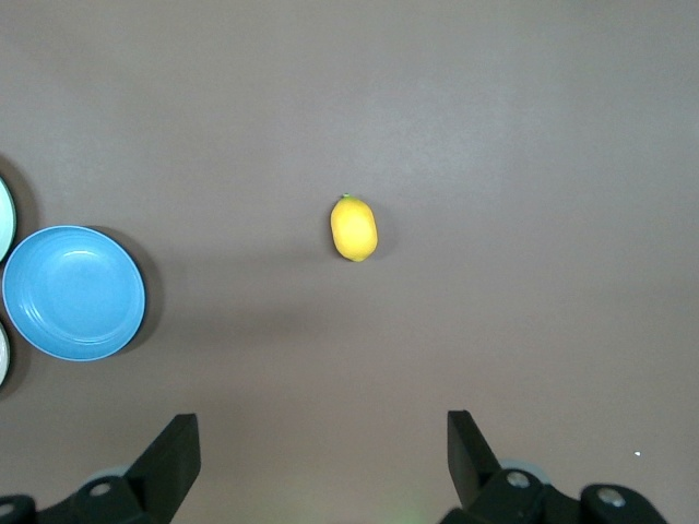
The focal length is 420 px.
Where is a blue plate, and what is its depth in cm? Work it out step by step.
Position in the image: (73, 292)
Edge pixels: (73, 226), (73, 359)
Span in the image = 359 - 226 = 133 px
Real span ≈ 19.6 cm
Depth = focal length * real span / span in the image = 420 * 19.6 / 133 = 61.9 cm
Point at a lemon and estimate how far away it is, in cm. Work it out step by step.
Position in the image: (353, 224)
Edge pixels: (347, 194), (360, 259)
Span in the image = sqrt((360 - 347)^2 + (259 - 194)^2) = 66 px
Real span ≈ 9.1 cm
Depth = focal length * real span / span in the image = 420 * 9.1 / 66 = 57.9 cm
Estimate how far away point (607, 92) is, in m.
0.584
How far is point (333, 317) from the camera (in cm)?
63.5
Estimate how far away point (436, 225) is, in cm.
61.3
